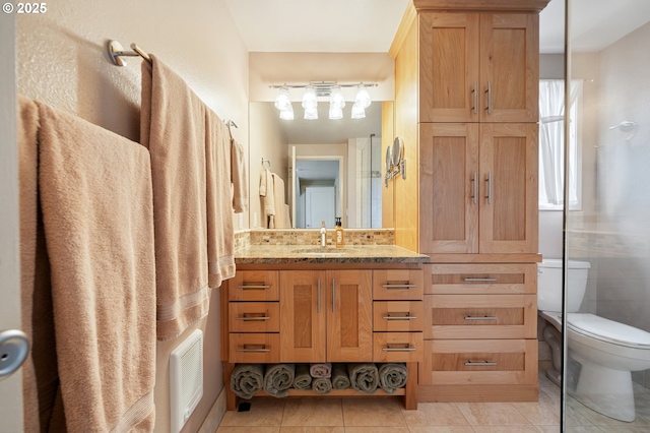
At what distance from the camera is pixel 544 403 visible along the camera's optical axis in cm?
156

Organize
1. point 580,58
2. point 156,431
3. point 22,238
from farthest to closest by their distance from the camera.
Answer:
point 580,58 > point 156,431 > point 22,238

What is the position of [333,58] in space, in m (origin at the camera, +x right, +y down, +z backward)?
(0.07, -1.26, -2.05)

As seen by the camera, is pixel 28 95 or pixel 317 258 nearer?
pixel 28 95

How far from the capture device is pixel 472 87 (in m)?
1.56

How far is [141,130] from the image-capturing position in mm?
731

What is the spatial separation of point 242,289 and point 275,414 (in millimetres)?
749

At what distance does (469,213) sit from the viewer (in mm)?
1564

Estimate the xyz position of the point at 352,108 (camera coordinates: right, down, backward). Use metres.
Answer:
(0.22, -0.86, -2.06)

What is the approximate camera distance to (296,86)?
6.72 feet

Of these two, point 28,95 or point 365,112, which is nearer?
point 28,95

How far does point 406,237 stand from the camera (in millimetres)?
1772

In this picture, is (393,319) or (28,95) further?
(393,319)

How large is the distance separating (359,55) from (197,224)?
1.89 m

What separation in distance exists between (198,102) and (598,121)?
6.39 feet

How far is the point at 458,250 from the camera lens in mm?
1562

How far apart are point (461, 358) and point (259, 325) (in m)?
1.20

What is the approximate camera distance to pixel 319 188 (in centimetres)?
210

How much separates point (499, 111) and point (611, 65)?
480mm

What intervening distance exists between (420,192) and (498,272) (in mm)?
672

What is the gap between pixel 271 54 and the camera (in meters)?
2.04

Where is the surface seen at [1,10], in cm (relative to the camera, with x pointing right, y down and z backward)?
(-38, -24, -31)

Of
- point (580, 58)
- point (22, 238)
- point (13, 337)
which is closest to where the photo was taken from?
point (13, 337)
